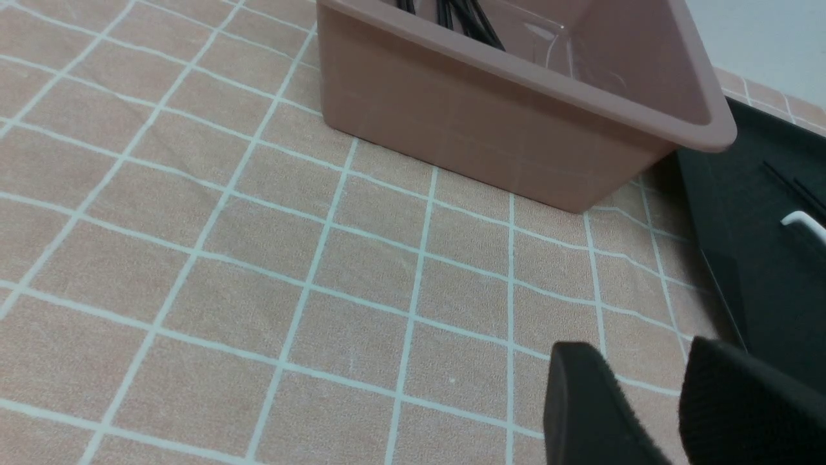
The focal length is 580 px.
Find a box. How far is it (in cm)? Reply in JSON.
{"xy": [503, 122], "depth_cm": 28.6}
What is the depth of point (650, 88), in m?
0.352
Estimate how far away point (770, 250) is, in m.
0.384
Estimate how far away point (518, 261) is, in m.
0.299
